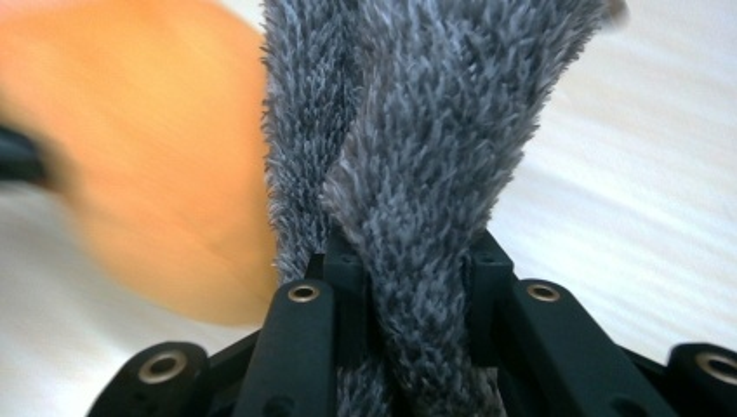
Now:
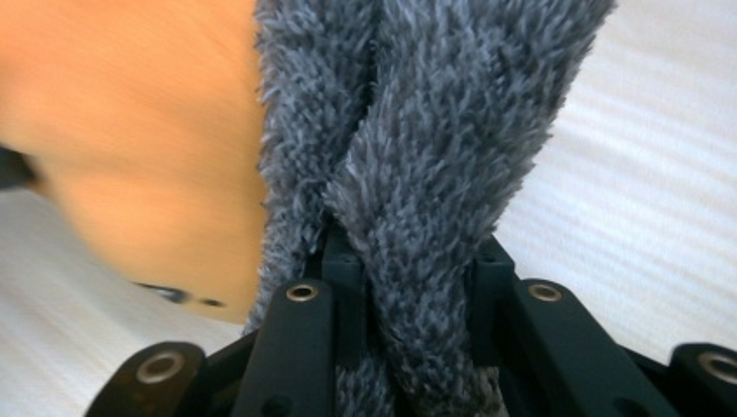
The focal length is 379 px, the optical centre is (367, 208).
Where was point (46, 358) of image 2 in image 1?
[59, 396]
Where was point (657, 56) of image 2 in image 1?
[593, 127]
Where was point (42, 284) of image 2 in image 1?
[60, 326]
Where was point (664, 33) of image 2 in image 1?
[598, 109]
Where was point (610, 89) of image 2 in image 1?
[557, 154]
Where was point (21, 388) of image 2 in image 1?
out of view
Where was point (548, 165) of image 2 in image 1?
[508, 218]
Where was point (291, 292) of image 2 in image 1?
on the gripper
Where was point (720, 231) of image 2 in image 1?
[652, 272]
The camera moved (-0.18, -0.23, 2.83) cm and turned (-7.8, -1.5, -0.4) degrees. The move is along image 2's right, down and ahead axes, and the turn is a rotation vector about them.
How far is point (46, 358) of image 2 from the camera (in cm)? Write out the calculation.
In image 1: (59, 396)
Lens distortion: small
Without the rotation = (59, 396) rotated by (7.8, 1.5, 0.4) degrees = (90, 331)
Shift in x = 90 - 46 = 44 px
Pixels from centre = 90 - 367 = -277 px
Depth = (focal length * move right - pixels from centre * move ahead) / shift = (379 * (-0.18) - (-277) * 2.83) / 44 = (-68.22 - (-783.91)) / 44 = 715.69 / 44 = 16.3 cm
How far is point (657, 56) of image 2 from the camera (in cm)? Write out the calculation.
In image 1: (593, 127)
Lens distortion: small
Without the rotation = (593, 127) rotated by (7.8, 1.5, 0.4) degrees = (617, 71)
Shift in x = 617 - 657 = -40 px
Pixels from centre = 617 - 367 = 250 px
Depth = (focal length * move right - pixels from centre * move ahead) / shift = (379 * (-0.18) - 250 * 2.83) / (-40) = (-68.22 - 707.5) / (-40) = -775.72 / (-40) = 19.4 cm
